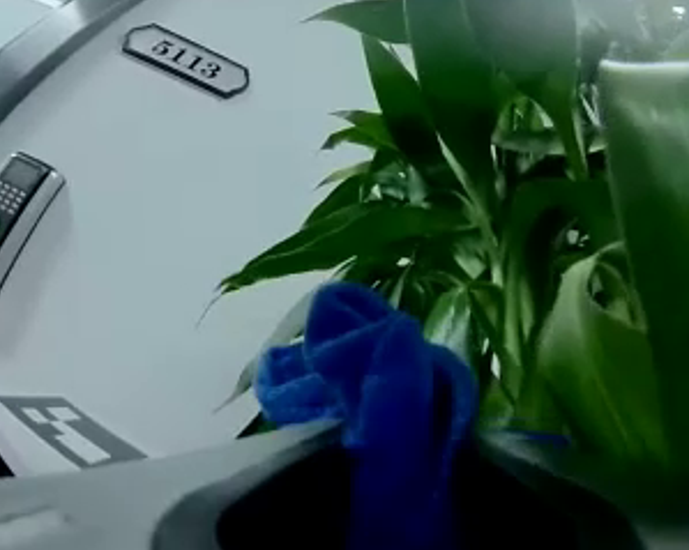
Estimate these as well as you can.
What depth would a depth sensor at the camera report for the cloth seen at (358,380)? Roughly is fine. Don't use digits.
ten centimetres
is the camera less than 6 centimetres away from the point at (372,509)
no
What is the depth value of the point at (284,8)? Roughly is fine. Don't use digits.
eighty-two centimetres
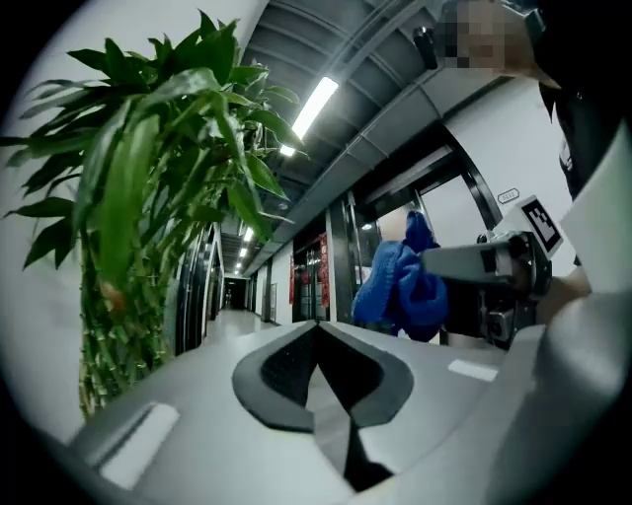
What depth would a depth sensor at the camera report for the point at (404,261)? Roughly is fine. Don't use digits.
eleven centimetres
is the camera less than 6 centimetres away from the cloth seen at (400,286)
no
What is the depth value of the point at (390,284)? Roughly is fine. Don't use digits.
ten centimetres
